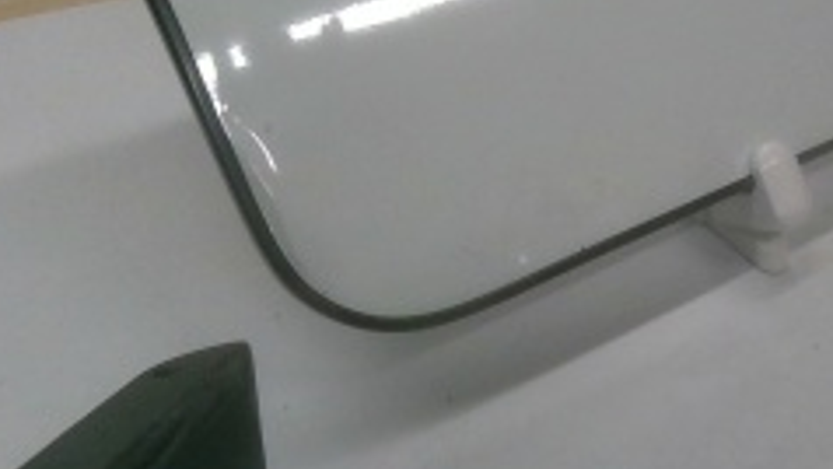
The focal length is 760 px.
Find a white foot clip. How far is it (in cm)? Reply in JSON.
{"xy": [754, 218], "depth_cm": 20.3}
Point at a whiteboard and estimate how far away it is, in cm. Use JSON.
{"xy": [491, 78], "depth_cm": 16.7}
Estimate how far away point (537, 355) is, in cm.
19.5
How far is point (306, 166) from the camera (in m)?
0.15
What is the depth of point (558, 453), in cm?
17.5
